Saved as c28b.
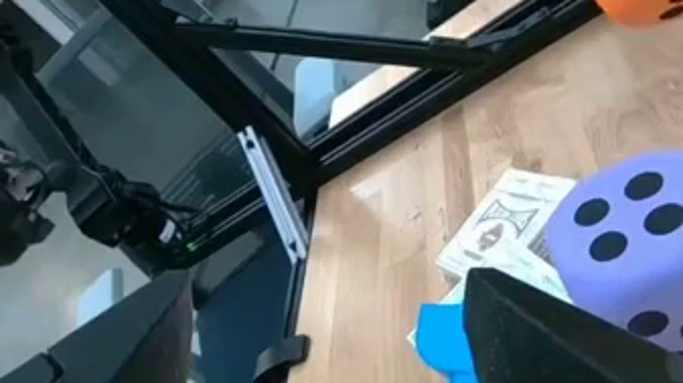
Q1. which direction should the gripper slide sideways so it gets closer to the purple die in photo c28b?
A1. right

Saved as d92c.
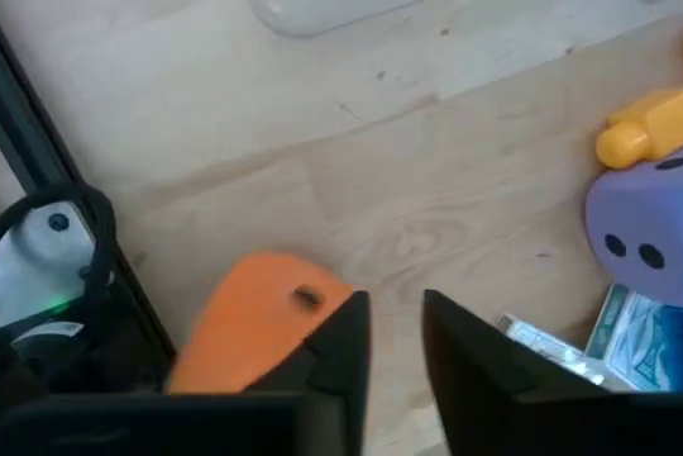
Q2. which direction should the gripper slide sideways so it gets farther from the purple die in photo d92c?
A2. left

